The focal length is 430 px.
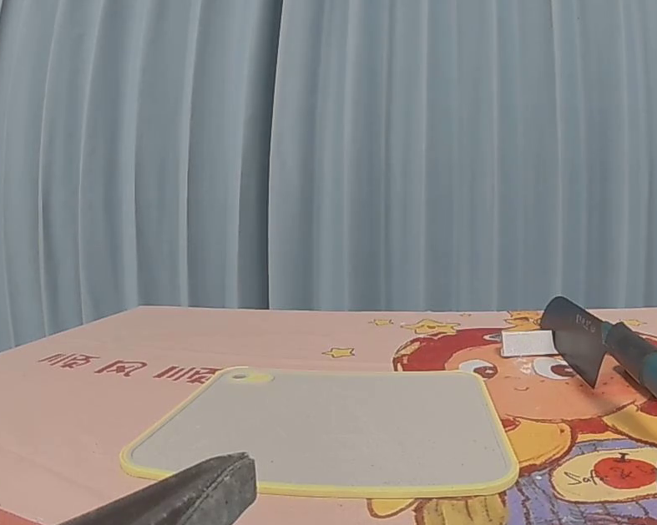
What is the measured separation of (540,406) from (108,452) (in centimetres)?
32.5

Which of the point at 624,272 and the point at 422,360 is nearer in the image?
the point at 422,360

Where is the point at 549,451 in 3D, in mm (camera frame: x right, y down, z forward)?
(138, 127, 245)

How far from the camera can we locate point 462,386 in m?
0.369

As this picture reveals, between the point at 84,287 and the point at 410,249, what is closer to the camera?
the point at 410,249

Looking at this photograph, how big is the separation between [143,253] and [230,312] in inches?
29.60

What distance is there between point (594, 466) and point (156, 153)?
138.0 centimetres

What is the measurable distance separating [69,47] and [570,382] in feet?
5.733

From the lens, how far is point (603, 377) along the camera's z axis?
1.149ft

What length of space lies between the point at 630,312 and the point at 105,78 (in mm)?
1607

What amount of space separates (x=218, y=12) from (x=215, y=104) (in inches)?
11.65

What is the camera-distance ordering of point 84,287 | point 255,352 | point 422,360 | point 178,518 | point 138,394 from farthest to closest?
point 84,287 → point 255,352 → point 422,360 → point 138,394 → point 178,518

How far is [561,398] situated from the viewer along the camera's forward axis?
32.3 centimetres

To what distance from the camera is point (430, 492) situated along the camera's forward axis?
22.1cm

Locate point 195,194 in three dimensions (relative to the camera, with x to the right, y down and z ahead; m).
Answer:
(-0.393, -0.196, 1.287)

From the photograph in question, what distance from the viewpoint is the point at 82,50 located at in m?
1.354

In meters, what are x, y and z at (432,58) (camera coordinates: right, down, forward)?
(0.273, -0.577, 1.129)

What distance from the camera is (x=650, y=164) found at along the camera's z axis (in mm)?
1063

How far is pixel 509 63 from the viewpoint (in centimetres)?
108.9

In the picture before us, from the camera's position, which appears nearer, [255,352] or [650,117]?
[255,352]

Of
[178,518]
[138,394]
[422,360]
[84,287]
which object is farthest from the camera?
[84,287]

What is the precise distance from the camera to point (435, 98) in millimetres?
1136

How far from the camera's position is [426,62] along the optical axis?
1.115 m
